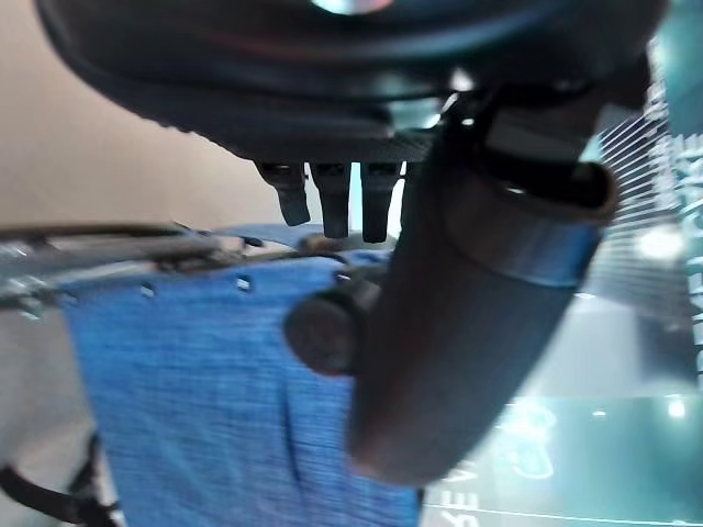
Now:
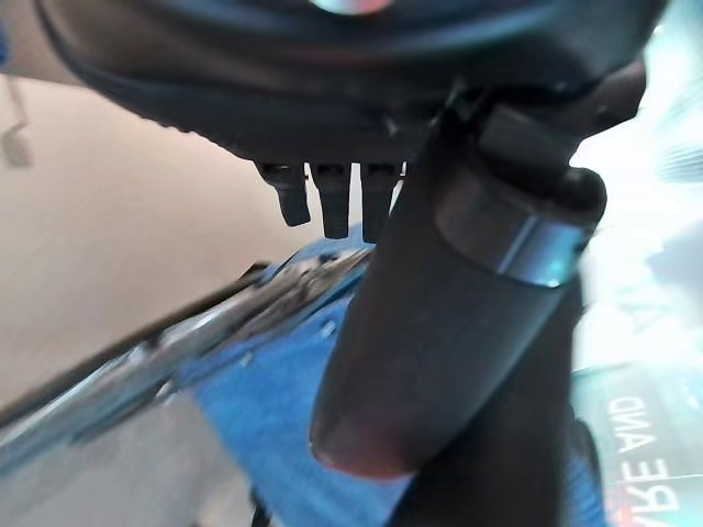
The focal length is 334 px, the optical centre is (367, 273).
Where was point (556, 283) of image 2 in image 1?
on the gripper
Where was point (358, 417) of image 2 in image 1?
on the gripper
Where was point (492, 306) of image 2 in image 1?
on the gripper
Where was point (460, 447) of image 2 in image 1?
on the gripper
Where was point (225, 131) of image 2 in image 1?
on the gripper
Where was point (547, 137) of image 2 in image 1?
on the gripper
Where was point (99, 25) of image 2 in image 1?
on the gripper
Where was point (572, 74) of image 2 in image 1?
on the gripper
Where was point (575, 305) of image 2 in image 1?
on the gripper
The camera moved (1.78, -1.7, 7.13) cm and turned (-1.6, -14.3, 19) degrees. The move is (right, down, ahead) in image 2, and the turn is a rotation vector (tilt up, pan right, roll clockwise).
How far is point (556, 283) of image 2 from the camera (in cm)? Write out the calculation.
In image 1: it moves with the camera, so can't triangulate
Depth ≈ 5.3 cm
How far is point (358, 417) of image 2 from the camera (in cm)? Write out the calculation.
In image 1: it moves with the camera, so can't triangulate
Depth ≈ 7.0 cm
